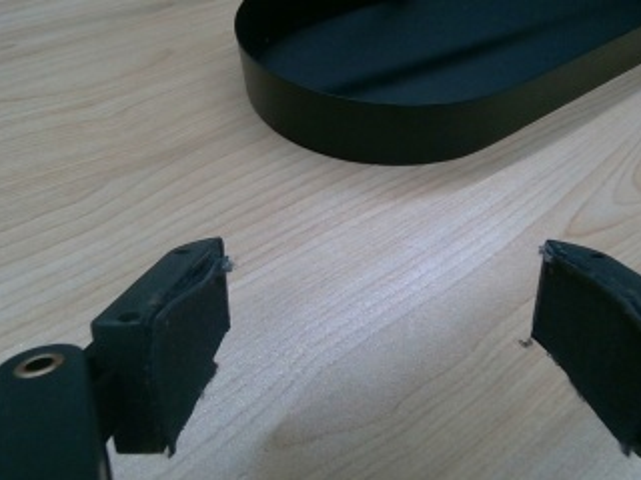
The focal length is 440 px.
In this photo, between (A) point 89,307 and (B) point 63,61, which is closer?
(A) point 89,307

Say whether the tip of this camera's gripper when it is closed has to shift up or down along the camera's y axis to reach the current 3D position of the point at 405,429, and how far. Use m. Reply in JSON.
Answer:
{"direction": "down", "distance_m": 0.046}

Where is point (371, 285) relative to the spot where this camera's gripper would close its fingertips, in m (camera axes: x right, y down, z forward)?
(0.003, 0.008, 0.040)

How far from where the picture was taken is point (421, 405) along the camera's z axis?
12.7 centimetres

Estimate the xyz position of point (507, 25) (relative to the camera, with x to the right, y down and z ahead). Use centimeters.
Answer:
(11.8, -13.6, 26.7)

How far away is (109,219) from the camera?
17.6cm

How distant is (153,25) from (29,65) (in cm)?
7.4

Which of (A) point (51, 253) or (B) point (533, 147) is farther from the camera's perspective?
(B) point (533, 147)

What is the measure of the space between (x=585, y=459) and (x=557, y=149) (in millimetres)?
135

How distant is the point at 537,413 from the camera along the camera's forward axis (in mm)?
124

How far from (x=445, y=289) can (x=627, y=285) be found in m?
0.079

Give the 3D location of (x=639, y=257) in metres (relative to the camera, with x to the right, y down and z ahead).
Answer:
(0.120, 0.006, 0.156)

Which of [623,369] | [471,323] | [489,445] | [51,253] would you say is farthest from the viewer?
[51,253]

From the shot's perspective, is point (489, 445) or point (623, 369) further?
point (489, 445)

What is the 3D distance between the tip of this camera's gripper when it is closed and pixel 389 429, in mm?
48

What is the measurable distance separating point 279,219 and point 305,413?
76 mm

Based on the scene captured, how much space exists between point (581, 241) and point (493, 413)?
0.262 feet

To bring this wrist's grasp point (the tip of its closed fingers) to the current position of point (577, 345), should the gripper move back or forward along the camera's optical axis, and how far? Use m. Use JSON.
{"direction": "back", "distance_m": 0.032}

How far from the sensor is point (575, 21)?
0.269 metres

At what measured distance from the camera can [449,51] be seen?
25.0cm

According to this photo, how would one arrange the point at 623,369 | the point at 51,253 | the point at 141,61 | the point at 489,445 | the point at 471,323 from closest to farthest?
the point at 623,369 < the point at 489,445 < the point at 471,323 < the point at 51,253 < the point at 141,61

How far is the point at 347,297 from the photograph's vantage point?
0.493ft

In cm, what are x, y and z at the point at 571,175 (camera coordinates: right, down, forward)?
(11.0, -2.8, 18.4)

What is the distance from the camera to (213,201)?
180 millimetres

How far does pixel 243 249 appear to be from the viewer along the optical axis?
165mm

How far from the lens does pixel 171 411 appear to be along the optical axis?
74mm

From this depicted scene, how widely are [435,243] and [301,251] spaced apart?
0.051m
